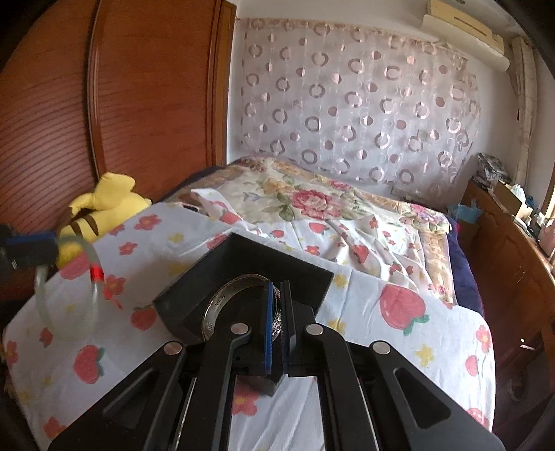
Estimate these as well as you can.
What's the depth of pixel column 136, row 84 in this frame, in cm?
55.6 cm
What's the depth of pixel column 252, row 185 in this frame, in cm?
105.4 cm
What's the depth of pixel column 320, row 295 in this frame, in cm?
19.6 cm
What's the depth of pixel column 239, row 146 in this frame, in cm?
211.3 cm
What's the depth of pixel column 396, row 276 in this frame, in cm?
60.1 cm
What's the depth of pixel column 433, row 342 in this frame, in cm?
19.0 cm
